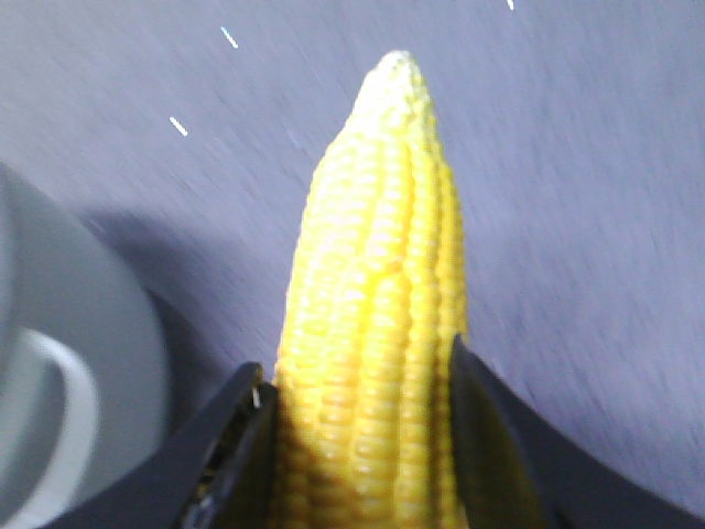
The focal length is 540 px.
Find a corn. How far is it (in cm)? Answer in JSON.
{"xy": [378, 305], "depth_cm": 11.3}
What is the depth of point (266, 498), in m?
0.068
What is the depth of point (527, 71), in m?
0.384
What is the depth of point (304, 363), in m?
0.108
